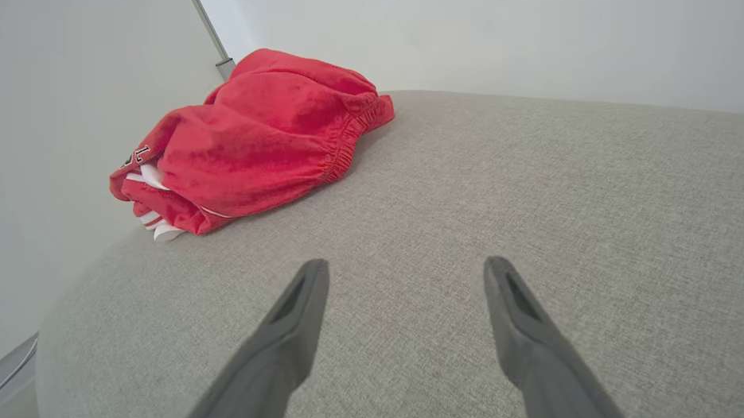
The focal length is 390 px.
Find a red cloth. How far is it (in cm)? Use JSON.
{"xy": [244, 149], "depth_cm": 30.2}
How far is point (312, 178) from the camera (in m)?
0.32
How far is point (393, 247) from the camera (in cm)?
24.1
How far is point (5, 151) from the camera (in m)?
0.70
